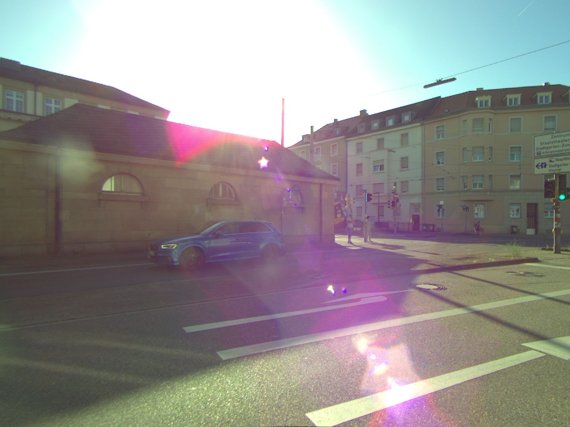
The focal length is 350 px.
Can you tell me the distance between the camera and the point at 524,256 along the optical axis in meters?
11.9

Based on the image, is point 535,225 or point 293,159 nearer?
point 293,159

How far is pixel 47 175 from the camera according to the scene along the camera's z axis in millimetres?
12116

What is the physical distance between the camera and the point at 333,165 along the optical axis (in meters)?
60.5

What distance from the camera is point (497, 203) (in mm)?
42336

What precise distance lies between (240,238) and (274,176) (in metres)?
7.92

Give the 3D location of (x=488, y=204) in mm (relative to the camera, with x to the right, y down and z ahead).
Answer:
(25511, -1044, 42630)

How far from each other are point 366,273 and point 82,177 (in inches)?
412

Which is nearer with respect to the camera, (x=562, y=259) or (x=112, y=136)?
(x=562, y=259)

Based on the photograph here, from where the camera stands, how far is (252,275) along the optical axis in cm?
840

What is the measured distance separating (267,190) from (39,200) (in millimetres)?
9435

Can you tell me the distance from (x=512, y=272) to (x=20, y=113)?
38.9 m

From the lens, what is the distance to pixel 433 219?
46.4m

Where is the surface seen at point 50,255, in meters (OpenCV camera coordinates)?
(-7.59, 1.32, 11.77)

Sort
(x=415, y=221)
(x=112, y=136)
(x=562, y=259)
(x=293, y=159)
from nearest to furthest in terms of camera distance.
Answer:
(x=562, y=259) → (x=112, y=136) → (x=293, y=159) → (x=415, y=221)

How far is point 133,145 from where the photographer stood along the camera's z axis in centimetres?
1406

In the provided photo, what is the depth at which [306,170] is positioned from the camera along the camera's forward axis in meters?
19.8

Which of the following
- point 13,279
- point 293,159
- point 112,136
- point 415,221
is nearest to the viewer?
point 13,279

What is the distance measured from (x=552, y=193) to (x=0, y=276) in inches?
1977

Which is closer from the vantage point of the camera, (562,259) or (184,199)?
(562,259)

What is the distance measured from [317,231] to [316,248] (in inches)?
157

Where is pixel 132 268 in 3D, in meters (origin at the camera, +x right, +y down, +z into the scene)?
(-4.19, 1.46, 9.87)

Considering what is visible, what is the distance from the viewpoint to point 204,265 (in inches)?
414
